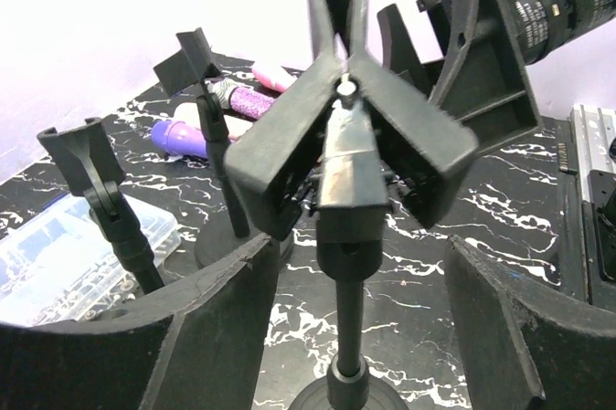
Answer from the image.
Question: Sideways distance, fingertips to the black clip stand at (79, 149)?
A. 18 cm to the left
B. 18 cm to the right
Answer: A

Question: Suppose you drive the end effector forward by 20 cm. Would you still come up short of the black clip stand at (79, 149)?
A. Yes
B. No
Answer: B

